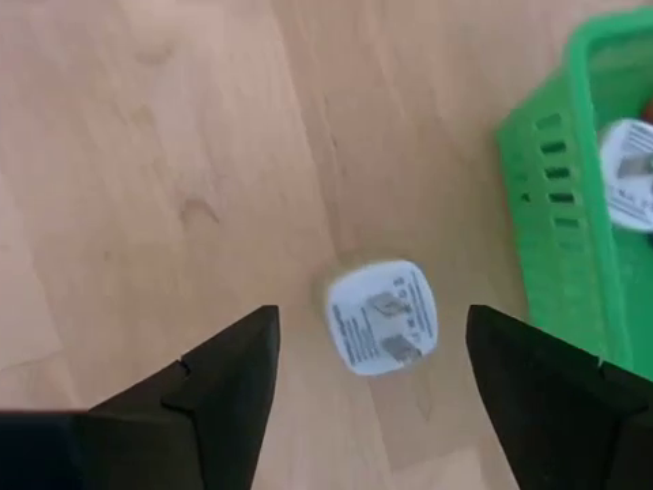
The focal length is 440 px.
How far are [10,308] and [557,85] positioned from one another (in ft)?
0.551

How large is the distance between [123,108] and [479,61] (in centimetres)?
12.1

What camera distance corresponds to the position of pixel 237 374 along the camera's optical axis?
0.240 feet

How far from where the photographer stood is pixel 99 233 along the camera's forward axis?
5.44 inches

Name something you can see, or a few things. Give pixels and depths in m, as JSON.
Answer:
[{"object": "small white charger block", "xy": [381, 316], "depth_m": 0.121}, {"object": "green tray", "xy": [573, 204], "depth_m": 0.114}]

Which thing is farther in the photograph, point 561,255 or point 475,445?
point 475,445

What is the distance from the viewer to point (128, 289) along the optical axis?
5.54 inches

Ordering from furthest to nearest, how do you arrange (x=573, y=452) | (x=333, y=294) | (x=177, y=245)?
(x=177, y=245), (x=333, y=294), (x=573, y=452)

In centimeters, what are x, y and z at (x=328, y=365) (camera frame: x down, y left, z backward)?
(4.2, -0.1, -15.3)

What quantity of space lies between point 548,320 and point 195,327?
11.7 centimetres

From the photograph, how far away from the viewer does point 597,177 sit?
10.6 centimetres

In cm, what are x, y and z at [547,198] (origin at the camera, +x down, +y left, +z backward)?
(-1.4, -6.4, -12.7)

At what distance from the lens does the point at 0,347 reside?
5.34 inches

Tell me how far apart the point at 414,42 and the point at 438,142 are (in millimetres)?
35

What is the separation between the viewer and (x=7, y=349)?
0.446 feet

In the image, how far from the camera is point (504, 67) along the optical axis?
15.6 cm

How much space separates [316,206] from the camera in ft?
0.488

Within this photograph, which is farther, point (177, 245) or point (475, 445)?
point (475, 445)
